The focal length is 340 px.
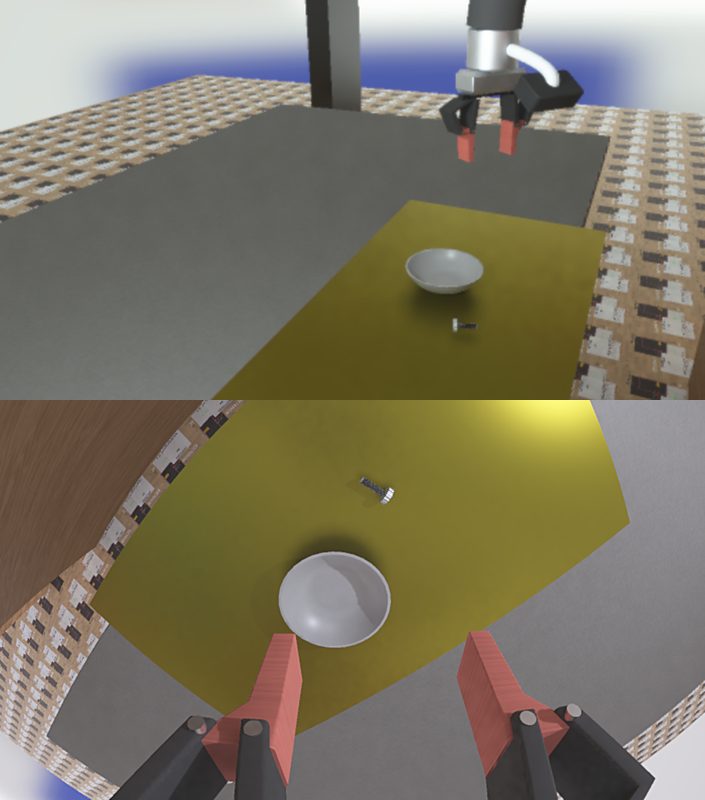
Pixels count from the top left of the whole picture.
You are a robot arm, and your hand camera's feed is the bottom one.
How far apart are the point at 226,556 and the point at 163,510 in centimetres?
9.4

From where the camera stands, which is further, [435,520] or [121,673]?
[121,673]

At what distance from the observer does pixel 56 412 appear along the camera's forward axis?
33.1 centimetres

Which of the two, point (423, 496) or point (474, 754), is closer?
point (423, 496)

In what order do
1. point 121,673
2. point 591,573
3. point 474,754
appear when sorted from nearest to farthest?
point 591,573 → point 121,673 → point 474,754

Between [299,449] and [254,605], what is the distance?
0.645 ft

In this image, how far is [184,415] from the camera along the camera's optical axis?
2.910 ft

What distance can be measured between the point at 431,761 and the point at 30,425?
94.4 centimetres

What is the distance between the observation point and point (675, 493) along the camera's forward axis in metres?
0.326

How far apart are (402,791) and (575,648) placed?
1.610 feet

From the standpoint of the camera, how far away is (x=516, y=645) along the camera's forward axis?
458 millimetres

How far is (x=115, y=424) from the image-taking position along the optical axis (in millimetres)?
556

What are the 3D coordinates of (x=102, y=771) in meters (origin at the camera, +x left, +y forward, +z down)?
(0.715, 0.680, 0.487)

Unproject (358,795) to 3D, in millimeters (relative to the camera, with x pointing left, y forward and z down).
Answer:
(-12, 681, 448)

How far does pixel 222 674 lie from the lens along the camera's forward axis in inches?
18.45

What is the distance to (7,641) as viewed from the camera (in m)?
1.413

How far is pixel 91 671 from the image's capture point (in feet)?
1.546
